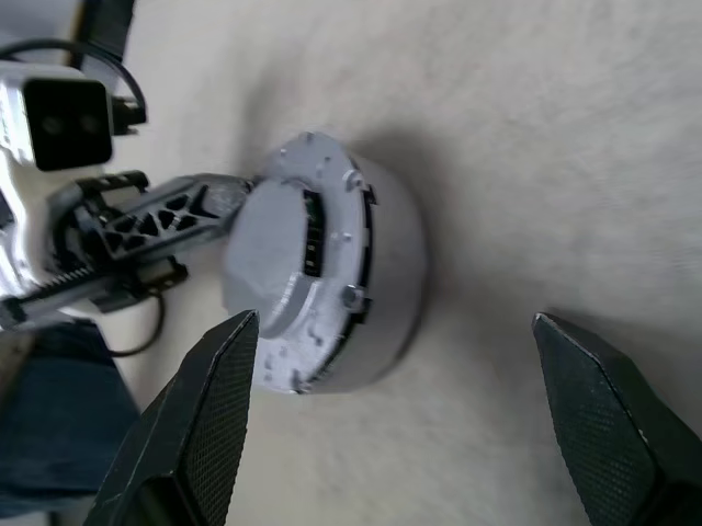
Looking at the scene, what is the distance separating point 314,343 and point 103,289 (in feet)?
0.368

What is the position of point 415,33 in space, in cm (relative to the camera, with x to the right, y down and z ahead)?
(2.5, -8.2, 15.3)

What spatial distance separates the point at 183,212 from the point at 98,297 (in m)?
0.056

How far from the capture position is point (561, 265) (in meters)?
0.101

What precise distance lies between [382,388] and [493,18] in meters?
0.117

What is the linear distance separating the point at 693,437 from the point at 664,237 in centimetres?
4.2

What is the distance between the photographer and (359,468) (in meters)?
0.140

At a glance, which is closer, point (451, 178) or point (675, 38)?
point (675, 38)

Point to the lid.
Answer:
(287, 258)

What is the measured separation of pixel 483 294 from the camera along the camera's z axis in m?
0.115

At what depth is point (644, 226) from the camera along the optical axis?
0.295 ft

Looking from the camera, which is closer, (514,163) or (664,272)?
(664,272)

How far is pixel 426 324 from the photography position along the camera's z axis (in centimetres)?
12.7

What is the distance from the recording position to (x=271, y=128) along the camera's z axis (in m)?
0.229

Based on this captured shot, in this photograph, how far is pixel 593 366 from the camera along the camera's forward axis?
75mm

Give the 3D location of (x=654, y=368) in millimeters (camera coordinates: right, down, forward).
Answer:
(63, 22, 87)

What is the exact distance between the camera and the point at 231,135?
263mm

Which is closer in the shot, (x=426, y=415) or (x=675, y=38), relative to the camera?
(x=675, y=38)
